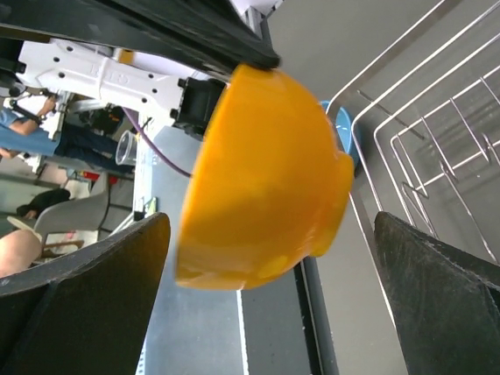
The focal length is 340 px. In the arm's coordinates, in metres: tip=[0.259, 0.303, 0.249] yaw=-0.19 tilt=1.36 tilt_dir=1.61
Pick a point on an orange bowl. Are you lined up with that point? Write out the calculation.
Orange bowl: pixel (267, 196)
Going straight down, the gripper lands at: (467, 264)
Offset right in the image ≈ 0.022 m (measured parallel to the ground, though from here the point appears left of the landing spot)
Offset up in the image ≈ 0.000 m
Image right, in the arm's axes = (cos(yaw), sin(yaw)) = (cos(-0.19), sin(-0.19)) = (0.982, -0.189)
Image up, in the arm's axes = (-sin(yaw), cos(yaw)) = (0.189, 0.982)
Move = offset right · image right + offset up · image up = 0.022 · (0.982, -0.189) + 0.000 · (0.189, 0.982) = (0.022, -0.004) m
Goal = tip + move = (0.259, 0.303) + (0.022, -0.004) = (0.281, 0.299) m
Length of the move = √(0.022² + (-0.004)²) = 0.022 m
Lined up (within 0.02 m)? 0.022 ≥ 0.02, so no
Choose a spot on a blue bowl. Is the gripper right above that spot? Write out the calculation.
Blue bowl: pixel (343, 123)
Going straight down, the gripper lands at: (467, 264)
Offset right in the image ≈ -0.113 m
Offset up in the image ≈ 0.186 m
Image right, in the arm's axes = (cos(yaw), sin(yaw)) = (cos(-0.19), sin(-0.19)) = (0.982, -0.189)
Image up, in the arm's axes = (-sin(yaw), cos(yaw)) = (0.189, 0.982)
Move = offset right · image right + offset up · image up = -0.113 · (0.982, -0.189) + 0.186 · (0.189, 0.982) = (-0.076, 0.204) m
Goal = tip + move = (0.259, 0.303) + (-0.076, 0.204) = (0.183, 0.507) m
Length of the move = √((-0.076)² + 0.204²) = 0.218 m
Lined up (within 0.02 m)? 0.218 ≥ 0.02, so no
